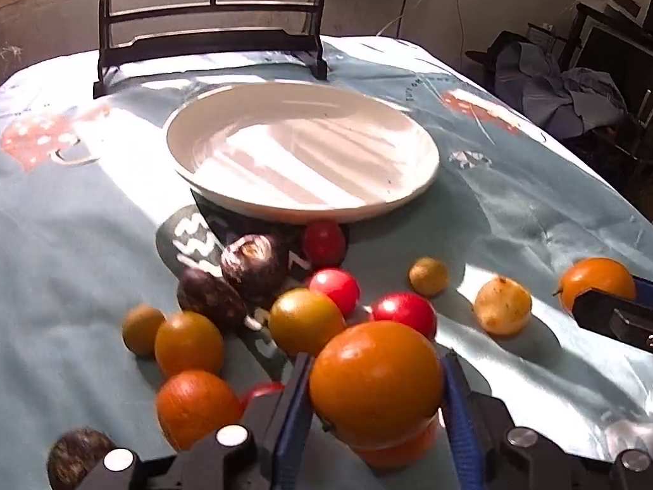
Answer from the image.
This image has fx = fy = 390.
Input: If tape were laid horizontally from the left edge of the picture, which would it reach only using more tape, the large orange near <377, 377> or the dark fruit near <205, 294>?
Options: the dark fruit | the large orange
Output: the large orange
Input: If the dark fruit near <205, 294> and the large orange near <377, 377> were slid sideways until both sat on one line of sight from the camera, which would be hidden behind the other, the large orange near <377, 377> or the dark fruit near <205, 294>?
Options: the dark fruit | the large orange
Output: the dark fruit
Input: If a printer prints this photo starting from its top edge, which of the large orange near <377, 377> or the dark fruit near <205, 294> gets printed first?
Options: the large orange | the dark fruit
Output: the dark fruit
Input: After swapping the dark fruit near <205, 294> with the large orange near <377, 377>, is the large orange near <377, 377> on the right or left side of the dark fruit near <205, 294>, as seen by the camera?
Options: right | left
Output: left
